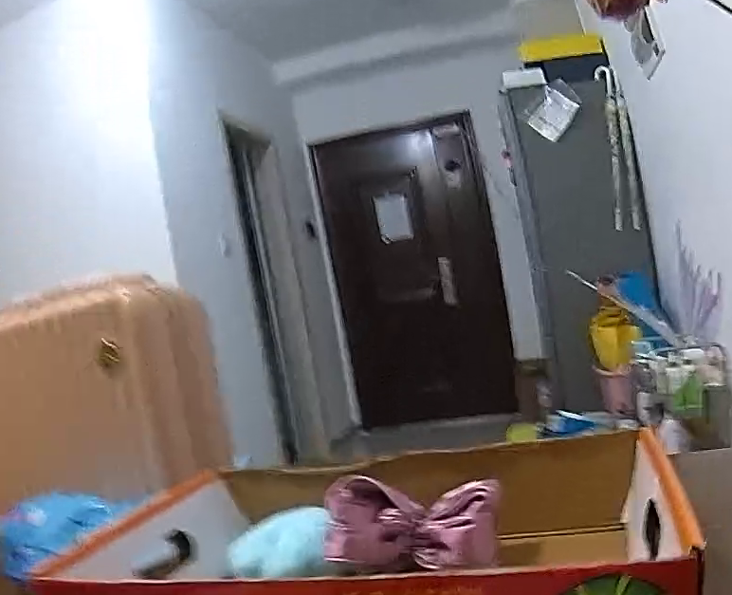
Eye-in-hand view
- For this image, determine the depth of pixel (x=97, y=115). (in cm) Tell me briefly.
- The camera is separated from pixel (x=97, y=115) by 289.8 cm.
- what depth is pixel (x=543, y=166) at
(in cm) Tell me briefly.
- The distance between the lens and pixel (x=543, y=166) is 295.1 cm.
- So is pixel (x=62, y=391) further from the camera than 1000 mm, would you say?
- Nope.
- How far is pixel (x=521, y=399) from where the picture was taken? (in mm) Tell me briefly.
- From the lens, pixel (x=521, y=399) is about 4607 mm away.
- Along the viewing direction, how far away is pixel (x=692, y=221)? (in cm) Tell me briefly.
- From the lens, pixel (x=692, y=221) is about 207.7 cm away.
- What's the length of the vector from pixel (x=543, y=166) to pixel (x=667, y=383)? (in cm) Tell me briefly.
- The straight-line distance between pixel (x=543, y=166) and pixel (x=667, y=383) is 135.7 cm.
